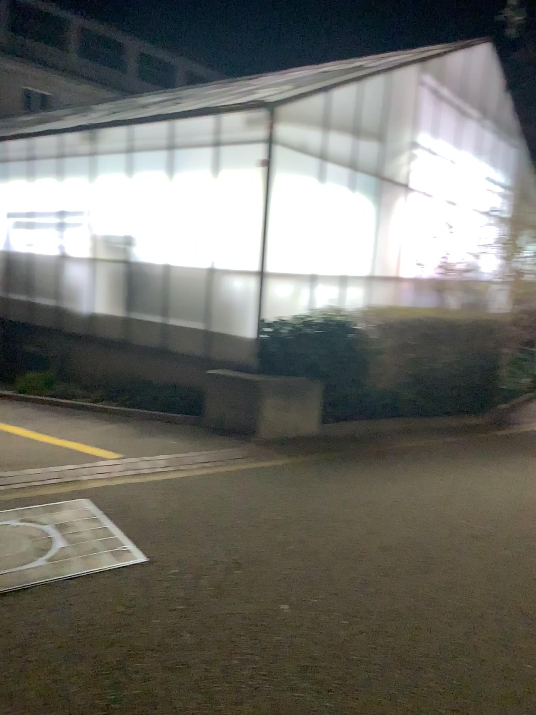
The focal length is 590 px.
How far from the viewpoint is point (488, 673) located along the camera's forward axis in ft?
8.99

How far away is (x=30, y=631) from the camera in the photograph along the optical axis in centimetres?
276

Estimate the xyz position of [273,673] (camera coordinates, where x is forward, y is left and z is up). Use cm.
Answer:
(261, -3, -142)

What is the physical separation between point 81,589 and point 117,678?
0.76 meters

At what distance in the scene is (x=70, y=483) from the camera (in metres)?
4.45

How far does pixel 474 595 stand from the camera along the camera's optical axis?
11.3 ft

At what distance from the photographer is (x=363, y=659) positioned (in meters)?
2.77

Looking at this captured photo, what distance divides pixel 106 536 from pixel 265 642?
4.56 feet

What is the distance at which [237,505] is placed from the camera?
4.53 metres

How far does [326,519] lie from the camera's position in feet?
14.5

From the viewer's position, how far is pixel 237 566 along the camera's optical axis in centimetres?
357

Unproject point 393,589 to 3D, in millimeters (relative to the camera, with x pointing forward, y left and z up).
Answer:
(3445, -737, -1393)

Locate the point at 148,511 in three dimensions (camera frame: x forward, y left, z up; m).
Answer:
(4.23, 0.85, -1.15)

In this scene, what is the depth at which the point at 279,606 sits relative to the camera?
10.4 feet
